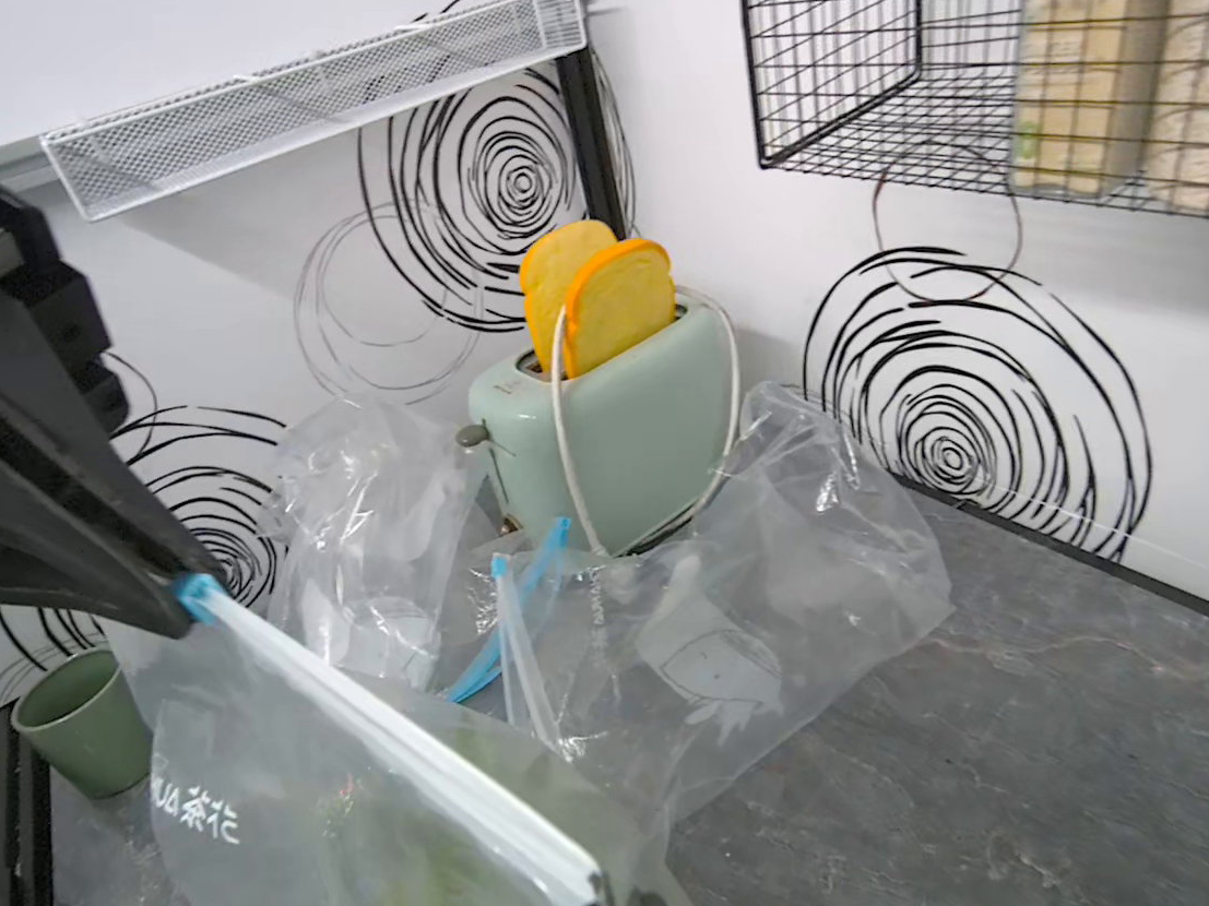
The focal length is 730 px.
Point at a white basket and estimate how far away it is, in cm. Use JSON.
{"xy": [143, 153], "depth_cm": 56.9}
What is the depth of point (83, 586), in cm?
16.8
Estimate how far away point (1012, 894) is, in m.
0.383
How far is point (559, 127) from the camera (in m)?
0.808
